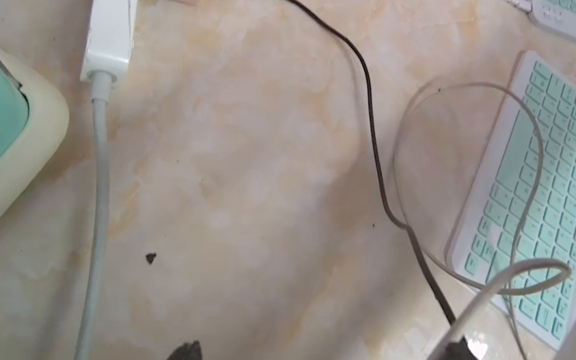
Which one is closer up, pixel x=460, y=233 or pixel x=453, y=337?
Pixel x=453, y=337.

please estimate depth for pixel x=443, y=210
315mm.

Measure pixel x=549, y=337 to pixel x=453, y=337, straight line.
233mm.

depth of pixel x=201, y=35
299mm.

